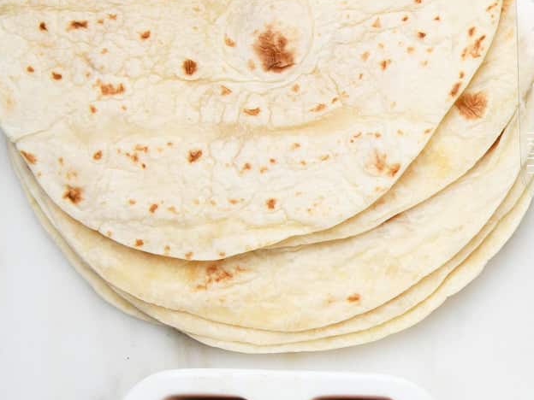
- Along the viewing direction, how far away is the flour tortilla at 320,264?
- 55.2 cm
